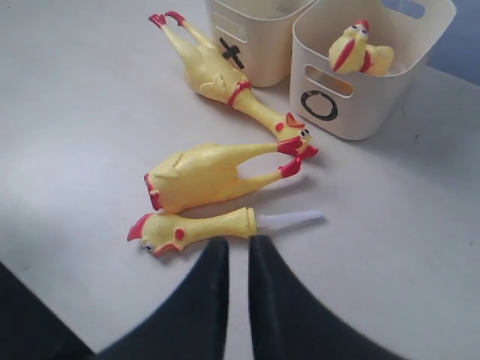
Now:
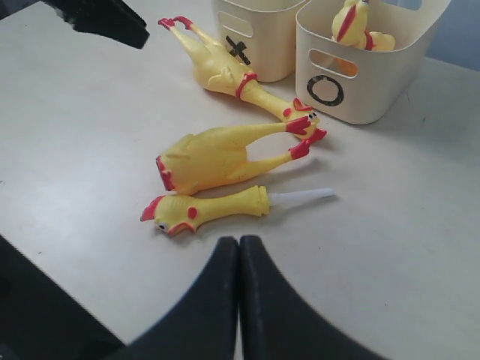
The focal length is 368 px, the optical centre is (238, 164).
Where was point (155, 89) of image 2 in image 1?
[145, 90]
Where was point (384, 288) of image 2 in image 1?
[365, 318]
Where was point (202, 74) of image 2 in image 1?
[194, 79]
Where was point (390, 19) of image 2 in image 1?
[390, 26]
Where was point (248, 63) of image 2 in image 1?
[242, 67]
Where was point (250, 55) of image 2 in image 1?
[244, 60]
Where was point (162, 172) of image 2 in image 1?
[150, 192]
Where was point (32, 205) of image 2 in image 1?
[16, 216]
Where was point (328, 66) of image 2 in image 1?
[324, 83]
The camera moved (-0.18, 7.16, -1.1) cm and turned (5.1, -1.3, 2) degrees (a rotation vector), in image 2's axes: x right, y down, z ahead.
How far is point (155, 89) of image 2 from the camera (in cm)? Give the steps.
In image 1: (145, 90)
Lens distortion: small
With the camera's turn undone = (145, 90) rotated by (-5.1, 1.3, -2) degrees = (153, 127)
Shift in y = 127 - 89 = 38 px
Pixels from centre = 127 - 164 = -37 px
Depth = (focal length * move down - pixels from centre * move ahead) / shift = (368 * 7.16 - (-37) * (-1.1)) / 38 = (2634.88 - 40.7) / 38 = 2594.18 / 38 = 68.3 cm
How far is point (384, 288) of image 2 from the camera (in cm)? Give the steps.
In image 1: (365, 318)
Lens distortion: small
With the camera's turn undone = (365, 318) rotated by (-5.1, 1.3, -2) degrees = (386, 355)
Shift in y = 355 - 288 = 67 px
Pixels from centre = 355 - 164 = 191 px
Depth = (focal length * move down - pixels from centre * move ahead) / shift = (368 * 7.16 - 191 * (-1.1)) / 67 = (2634.88 - (-210.1)) / 67 = 2844.98 / 67 = 42.5 cm
